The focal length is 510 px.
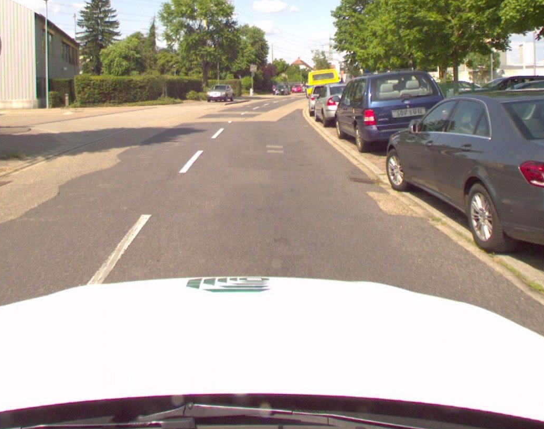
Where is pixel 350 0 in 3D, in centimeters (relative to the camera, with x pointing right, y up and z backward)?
(763, 1996, -4645)

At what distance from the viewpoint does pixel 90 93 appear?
120 ft

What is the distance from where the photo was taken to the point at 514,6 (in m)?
12.1

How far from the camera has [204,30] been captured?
50.3 metres

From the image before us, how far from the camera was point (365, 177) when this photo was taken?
9.05 metres

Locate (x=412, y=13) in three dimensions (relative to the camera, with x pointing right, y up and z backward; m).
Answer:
(6.16, 8.54, -21.56)

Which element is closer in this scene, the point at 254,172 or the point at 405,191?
the point at 405,191

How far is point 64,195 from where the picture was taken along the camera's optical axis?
22.9 feet

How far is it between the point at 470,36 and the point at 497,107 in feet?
51.5

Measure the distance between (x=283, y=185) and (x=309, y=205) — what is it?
3.95ft

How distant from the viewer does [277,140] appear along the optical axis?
13660 millimetres

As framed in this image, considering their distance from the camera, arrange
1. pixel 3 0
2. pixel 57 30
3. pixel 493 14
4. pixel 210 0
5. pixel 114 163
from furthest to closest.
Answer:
pixel 210 0 → pixel 57 30 → pixel 3 0 → pixel 493 14 → pixel 114 163

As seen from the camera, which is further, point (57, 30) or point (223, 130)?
point (57, 30)

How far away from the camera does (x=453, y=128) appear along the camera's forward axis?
230 inches

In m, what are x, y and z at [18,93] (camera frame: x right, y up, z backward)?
(-18.92, 8.52, -35.40)

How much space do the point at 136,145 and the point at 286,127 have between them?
6.37 meters

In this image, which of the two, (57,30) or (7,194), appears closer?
(7,194)

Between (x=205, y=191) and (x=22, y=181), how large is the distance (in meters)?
3.51

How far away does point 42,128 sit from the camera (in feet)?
57.9

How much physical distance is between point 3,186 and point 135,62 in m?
70.0

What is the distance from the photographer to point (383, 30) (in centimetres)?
3190

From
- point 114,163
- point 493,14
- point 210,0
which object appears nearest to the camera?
point 114,163

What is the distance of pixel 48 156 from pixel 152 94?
30123mm
